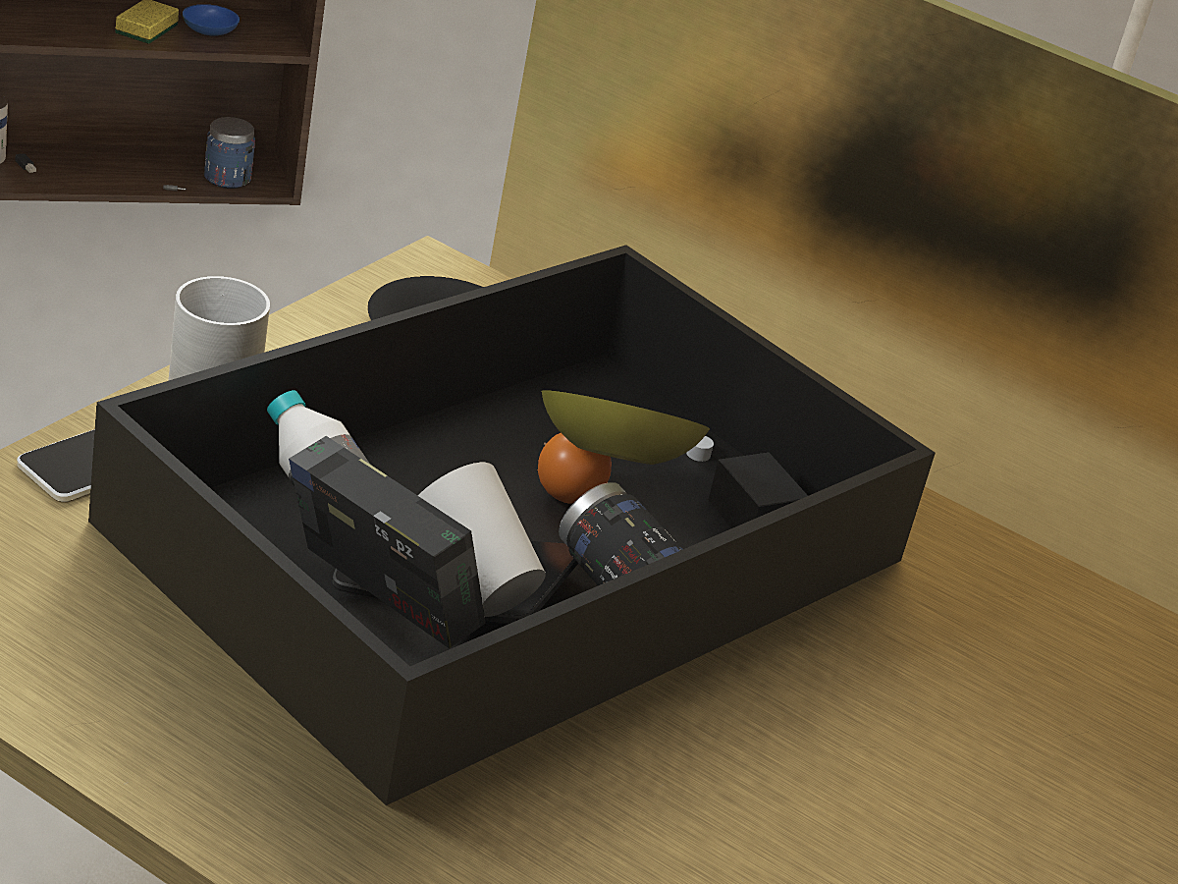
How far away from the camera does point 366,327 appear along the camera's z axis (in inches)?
78.01

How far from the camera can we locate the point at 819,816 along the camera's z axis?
1735mm

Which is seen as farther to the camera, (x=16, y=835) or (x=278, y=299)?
(x=278, y=299)

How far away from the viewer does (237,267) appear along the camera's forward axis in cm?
357.6

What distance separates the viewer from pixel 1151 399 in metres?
2.157

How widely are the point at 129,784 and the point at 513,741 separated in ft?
0.970

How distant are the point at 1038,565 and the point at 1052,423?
0.205m

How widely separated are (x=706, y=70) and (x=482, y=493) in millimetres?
702

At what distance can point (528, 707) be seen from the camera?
67.99 inches

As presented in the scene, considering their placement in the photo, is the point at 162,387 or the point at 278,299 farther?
the point at 278,299

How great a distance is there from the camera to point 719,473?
6.693 ft

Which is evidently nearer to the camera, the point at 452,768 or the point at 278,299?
the point at 452,768

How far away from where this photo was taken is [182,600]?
1798 mm

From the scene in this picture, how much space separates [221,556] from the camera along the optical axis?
5.693 feet

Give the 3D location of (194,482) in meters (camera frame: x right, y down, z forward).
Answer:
(-0.306, 0.032, 1.745)

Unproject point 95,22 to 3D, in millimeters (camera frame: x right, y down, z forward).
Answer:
(-788, -670, 3597)

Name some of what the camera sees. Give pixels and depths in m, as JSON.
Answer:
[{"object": "bowl", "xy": [621, 428], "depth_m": 1.882}, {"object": "cup", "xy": [491, 534], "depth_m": 1.762}]

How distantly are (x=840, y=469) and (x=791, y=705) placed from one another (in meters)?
0.290
